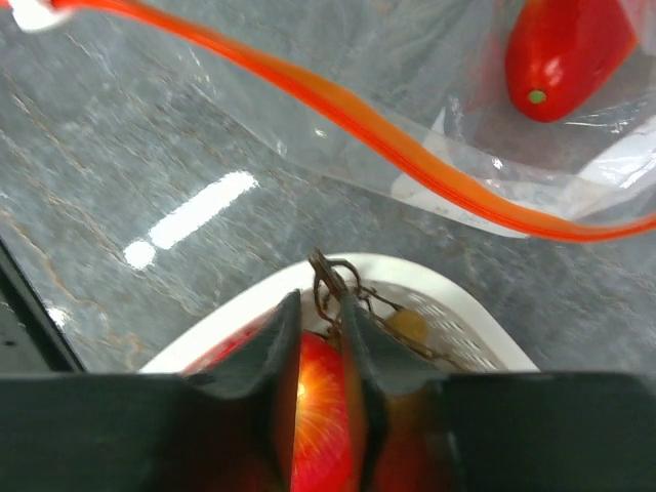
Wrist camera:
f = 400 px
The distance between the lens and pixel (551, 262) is 25 cm.
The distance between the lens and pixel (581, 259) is 25 cm.
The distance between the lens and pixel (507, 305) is 25 cm.
